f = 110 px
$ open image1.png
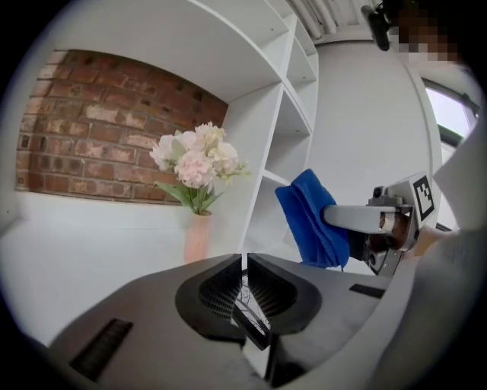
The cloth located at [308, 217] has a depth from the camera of 13.8 centimetres.
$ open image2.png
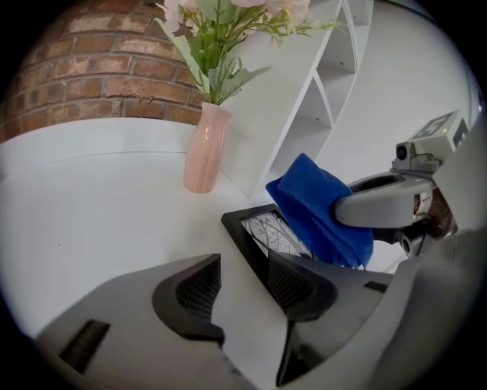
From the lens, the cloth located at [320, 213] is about 9.2 centimetres away.
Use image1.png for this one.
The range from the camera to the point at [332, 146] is 51.4 centimetres.
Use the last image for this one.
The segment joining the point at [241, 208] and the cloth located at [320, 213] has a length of 12.4 centimetres.
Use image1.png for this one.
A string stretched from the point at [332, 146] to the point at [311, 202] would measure 62.4 centimetres.
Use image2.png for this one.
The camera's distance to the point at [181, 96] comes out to 25.4 centimetres.
